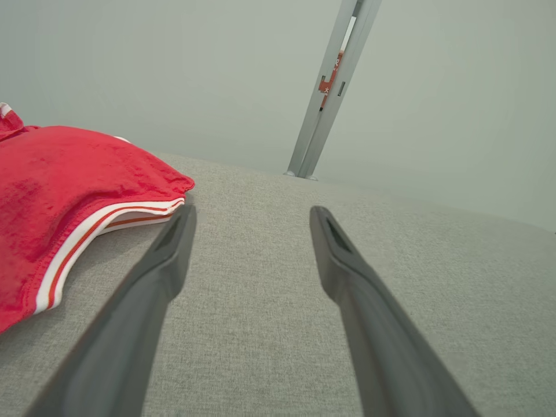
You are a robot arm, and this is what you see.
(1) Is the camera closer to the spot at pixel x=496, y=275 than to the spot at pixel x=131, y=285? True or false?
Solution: false
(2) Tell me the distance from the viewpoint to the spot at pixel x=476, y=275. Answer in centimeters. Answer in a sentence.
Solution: In this image, the depth of the spot at pixel x=476, y=275 is roughly 37.0cm.
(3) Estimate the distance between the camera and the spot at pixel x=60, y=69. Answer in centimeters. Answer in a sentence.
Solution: The spot at pixel x=60, y=69 sits 57.9cm from the camera.
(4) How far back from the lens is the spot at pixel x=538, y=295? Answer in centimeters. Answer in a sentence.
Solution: Judging by eye, the spot at pixel x=538, y=295 is 38.0cm from the camera.
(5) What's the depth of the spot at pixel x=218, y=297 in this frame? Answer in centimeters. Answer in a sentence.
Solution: The spot at pixel x=218, y=297 sits 23.4cm from the camera.
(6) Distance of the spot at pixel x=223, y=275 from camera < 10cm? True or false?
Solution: false
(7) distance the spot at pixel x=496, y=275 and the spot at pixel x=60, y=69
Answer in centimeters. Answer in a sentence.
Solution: In the real scene, the spot at pixel x=496, y=275 and the spot at pixel x=60, y=69 are separated by 90.3cm, point to point.
